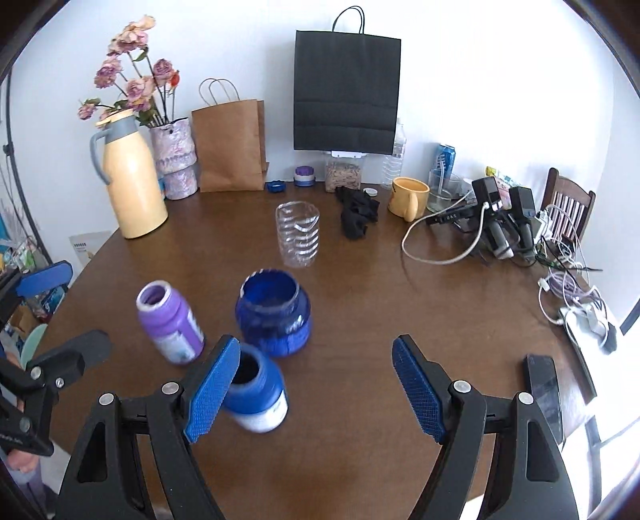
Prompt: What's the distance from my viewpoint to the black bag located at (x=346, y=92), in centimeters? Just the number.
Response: 43.3

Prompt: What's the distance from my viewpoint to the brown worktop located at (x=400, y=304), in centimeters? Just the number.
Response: 33.4

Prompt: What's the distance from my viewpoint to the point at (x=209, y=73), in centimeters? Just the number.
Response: 44.4

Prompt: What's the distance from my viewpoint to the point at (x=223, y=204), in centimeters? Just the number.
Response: 56.0

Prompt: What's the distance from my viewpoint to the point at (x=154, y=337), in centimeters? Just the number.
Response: 20.8

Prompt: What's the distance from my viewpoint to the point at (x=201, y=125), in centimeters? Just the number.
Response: 51.1

